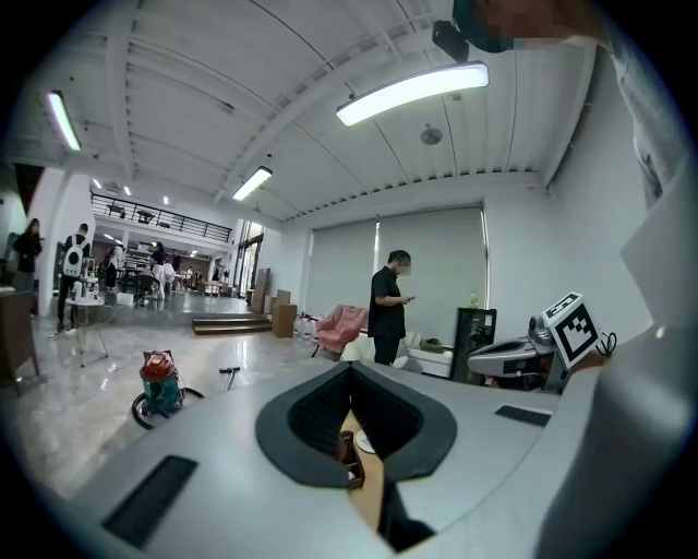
what depth is the spot at (303, 261) at
Roughly 3.73 m.
What distance separates the spot at (320, 301) from the camera?
Roughly 3.55 m.
please estimate depth for the spot at (232, 343)
Roughly 2.45 m.
Camera distance of the spot at (281, 332)?
Roughly 3.29 m.
Estimate depth: the spot at (214, 278).
Roughly 4.82 m.
Give me the range from the camera to the spot at (232, 285).
Roughly 5.06 m.
